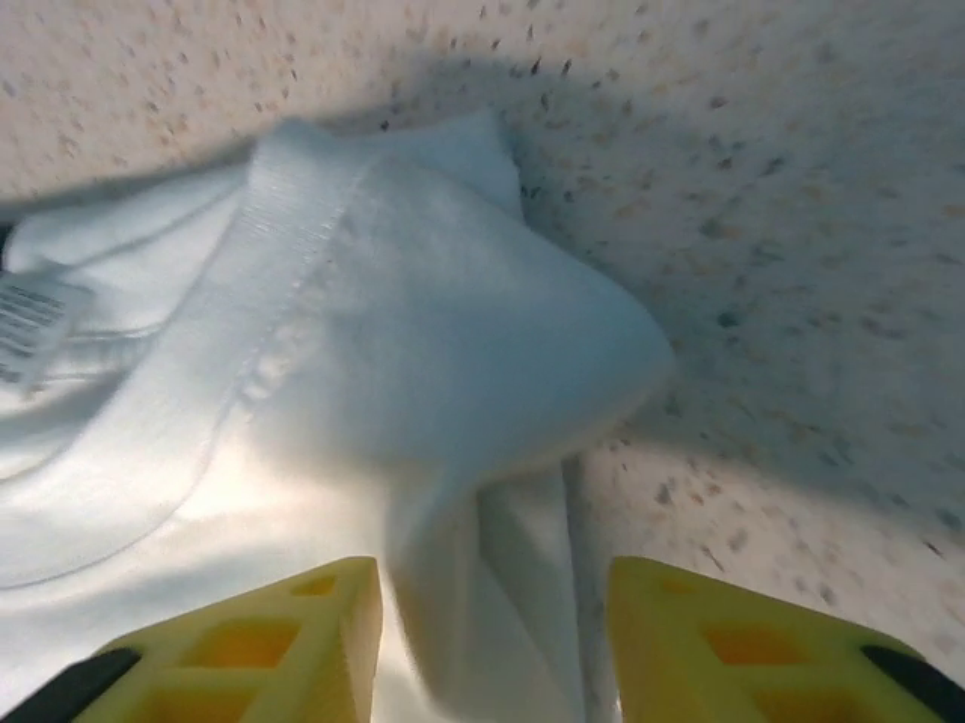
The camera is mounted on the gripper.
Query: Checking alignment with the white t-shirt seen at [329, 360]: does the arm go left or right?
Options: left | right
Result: left
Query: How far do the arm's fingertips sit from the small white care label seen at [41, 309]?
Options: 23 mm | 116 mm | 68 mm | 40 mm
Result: 116 mm
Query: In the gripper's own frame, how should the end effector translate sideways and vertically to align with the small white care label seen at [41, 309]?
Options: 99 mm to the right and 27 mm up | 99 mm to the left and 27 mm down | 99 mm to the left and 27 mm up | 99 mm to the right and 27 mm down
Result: 99 mm to the left and 27 mm up
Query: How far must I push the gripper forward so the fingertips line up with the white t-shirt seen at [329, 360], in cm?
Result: 1.3 cm.
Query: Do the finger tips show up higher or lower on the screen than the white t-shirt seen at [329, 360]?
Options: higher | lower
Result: lower
